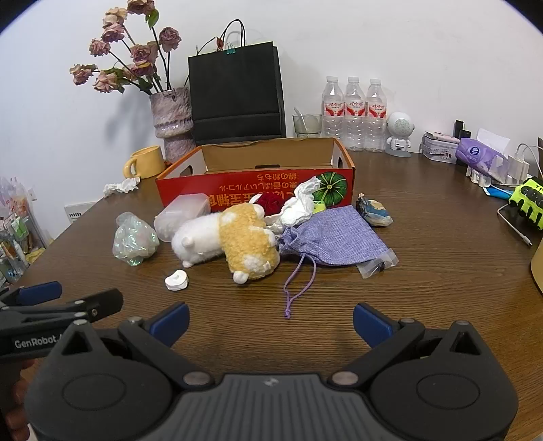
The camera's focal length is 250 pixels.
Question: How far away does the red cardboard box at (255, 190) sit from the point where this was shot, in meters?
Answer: Approximately 0.391 m.

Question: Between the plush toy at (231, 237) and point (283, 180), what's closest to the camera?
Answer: The plush toy at (231, 237) is the nearer one.

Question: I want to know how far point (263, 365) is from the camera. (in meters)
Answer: Estimated at 0.197 m.

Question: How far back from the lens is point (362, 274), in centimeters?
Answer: Estimated at 27.3 cm.

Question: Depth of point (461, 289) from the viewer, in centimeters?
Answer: Its depth is about 23.3 cm.

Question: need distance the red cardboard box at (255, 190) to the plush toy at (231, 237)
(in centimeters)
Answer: It's about 14.4 cm.

